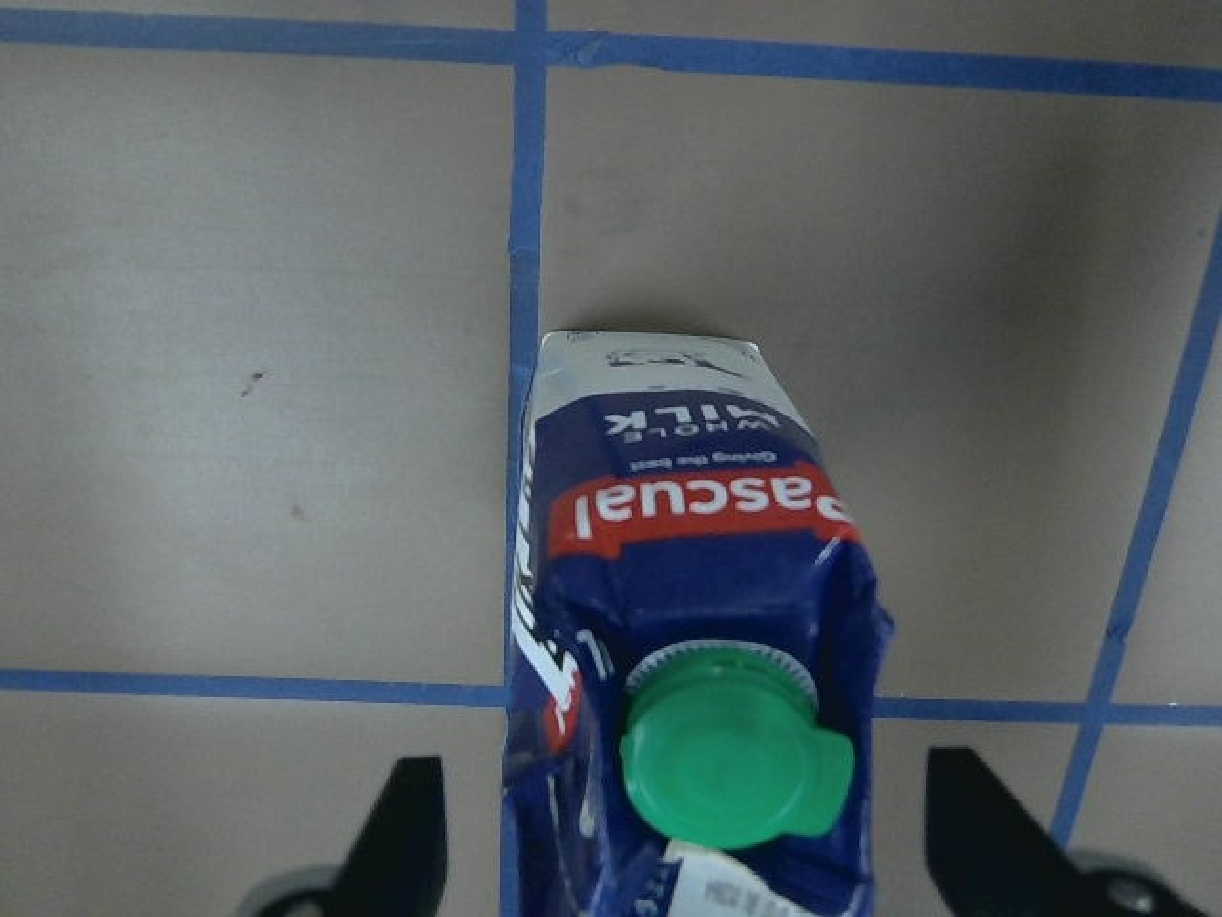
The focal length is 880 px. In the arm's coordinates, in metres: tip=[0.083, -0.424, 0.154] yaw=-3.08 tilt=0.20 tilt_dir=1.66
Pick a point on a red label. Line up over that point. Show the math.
Red label: at (608, 514)
Going straight down, the gripper lands at: (682, 784)
Offset right in the picture ≈ -0.013 m
Offset up in the picture ≈ 0.050 m
Picture right, in the arm's axes = (cos(yaw), sin(yaw)) = (cos(-3.08), sin(-3.08)) = (-0.998, -0.062)
Picture up, in the arm's axes = (-sin(yaw), cos(yaw)) = (0.062, -0.998)
Move = offset right * picture right + offset up * picture up = -0.013 * (-0.998, -0.062) + 0.050 * (0.062, -0.998) = (0.016, -0.049) m
Target = tip + move = (0.083, -0.424) + (0.016, -0.049) = (0.099, -0.473) m
Length of the move = sqrt(0.016^2 + (-0.049)^2) = 0.052 m
Lined up before the move (within 0.02 m)? 0.052 >= 0.02, so no
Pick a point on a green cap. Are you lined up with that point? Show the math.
Green cap: at (732, 768)
Going straight down, the gripper lands at: (682, 784)
Offset right in the picture ≈ 0.005 m
Offset up in the picture ≈ 0.019 m
Picture right, in the arm's axes = (cos(yaw), sin(yaw)) = (cos(-3.08), sin(-3.08)) = (-0.998, -0.062)
Picture up, in the arm's axes = (-sin(yaw), cos(yaw)) = (0.062, -0.998)
Move = offset right * picture right + offset up * picture up = 0.005 * (-0.998, -0.062) + 0.019 * (0.062, -0.998) = (-0.004, -0.019) m
Target = tip + move = (0.083, -0.424) + (-0.004, -0.019) = (0.079, -0.443) m
Length of the move = sqrt((-0.004)^2 + (-0.019)^2) = 0.019 m
Lined up (within 0.02 m)? 0.019 < 0.02, so yes
